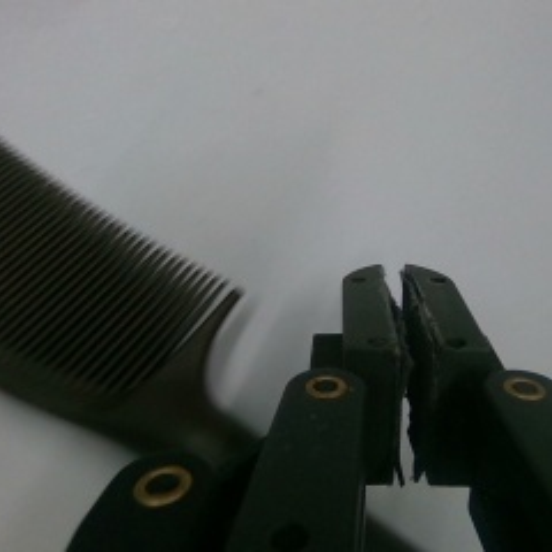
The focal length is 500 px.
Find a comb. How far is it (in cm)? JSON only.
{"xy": [63, 307], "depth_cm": 12.8}
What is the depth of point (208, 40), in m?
0.176
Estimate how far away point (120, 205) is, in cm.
14.7
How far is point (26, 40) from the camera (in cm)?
16.9
